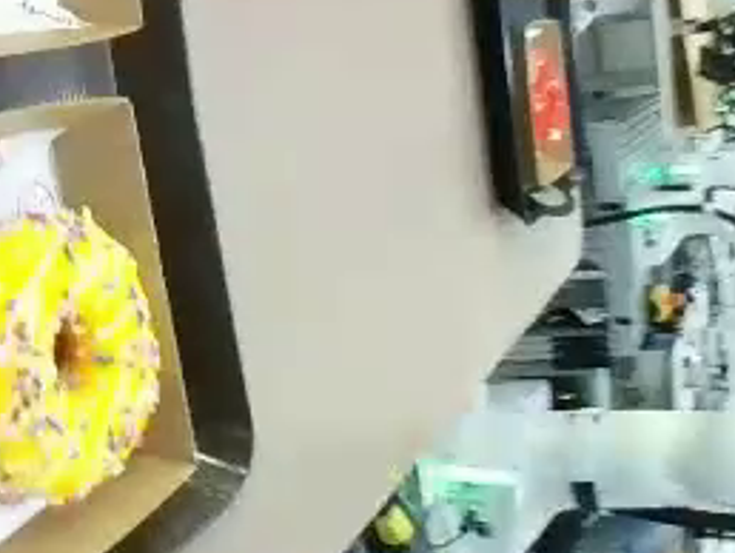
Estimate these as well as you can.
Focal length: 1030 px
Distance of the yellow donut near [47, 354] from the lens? Approximately 30.8 cm.
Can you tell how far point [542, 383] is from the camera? 260.0 cm from the camera.
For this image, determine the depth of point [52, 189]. Close to 36.0 cm.
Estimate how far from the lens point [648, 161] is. It's roughly 271.0 cm from the lens.
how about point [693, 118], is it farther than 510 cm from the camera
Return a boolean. False
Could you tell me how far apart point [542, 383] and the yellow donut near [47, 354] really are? My estimate is 237.0 cm.
